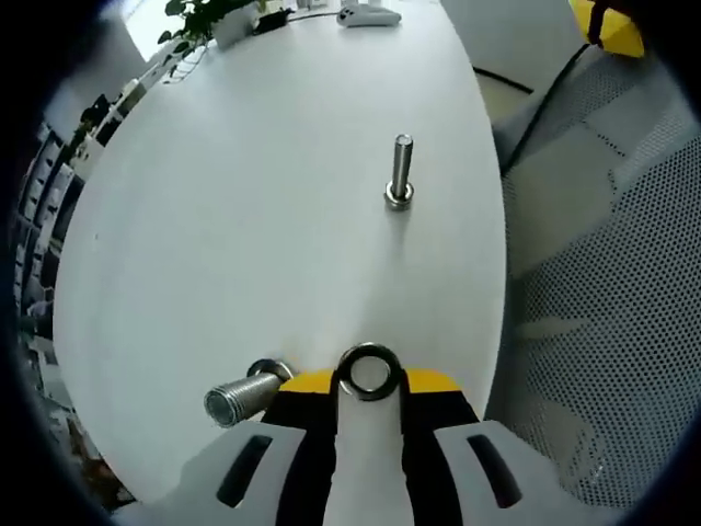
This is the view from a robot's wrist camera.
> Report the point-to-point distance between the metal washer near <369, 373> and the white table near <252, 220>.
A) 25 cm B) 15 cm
B)
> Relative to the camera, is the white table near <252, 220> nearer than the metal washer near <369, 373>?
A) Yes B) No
B)
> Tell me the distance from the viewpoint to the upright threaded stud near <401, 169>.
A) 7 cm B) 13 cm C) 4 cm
B)
